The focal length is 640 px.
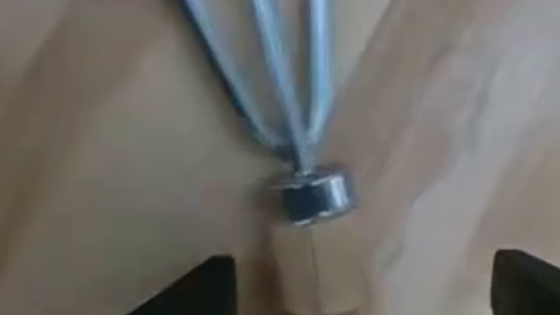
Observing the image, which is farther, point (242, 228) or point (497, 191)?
point (497, 191)

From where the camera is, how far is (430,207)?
0.135 metres

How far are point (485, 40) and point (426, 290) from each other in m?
0.055

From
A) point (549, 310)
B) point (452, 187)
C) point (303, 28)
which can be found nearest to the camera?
point (549, 310)

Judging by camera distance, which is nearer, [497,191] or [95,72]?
[95,72]

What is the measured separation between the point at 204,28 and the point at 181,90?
1.1 cm

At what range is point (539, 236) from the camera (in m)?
0.154

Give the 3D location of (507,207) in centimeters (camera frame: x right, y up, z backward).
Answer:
(5.3, -1.1, -14.7)

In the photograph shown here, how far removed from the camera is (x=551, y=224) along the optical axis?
156 mm

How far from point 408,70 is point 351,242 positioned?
3.6 cm

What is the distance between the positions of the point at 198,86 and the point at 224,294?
3.4 cm

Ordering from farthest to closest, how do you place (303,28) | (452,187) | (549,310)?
(452,187), (303,28), (549,310)

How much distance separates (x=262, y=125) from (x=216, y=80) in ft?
0.036

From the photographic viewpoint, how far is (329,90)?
0.379 feet

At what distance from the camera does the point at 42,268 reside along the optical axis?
98mm

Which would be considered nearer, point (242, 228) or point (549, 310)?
point (549, 310)

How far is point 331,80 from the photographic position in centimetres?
11.6

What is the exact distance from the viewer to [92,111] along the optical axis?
0.098m

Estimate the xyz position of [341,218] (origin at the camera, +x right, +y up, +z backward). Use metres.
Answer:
(0.011, -0.011, -0.116)

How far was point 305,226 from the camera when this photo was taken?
0.113 m

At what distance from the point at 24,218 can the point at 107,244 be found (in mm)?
13

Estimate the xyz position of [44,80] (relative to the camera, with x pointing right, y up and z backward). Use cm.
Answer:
(-3.4, 1.1, -9.5)

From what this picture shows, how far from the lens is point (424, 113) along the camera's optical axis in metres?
0.131
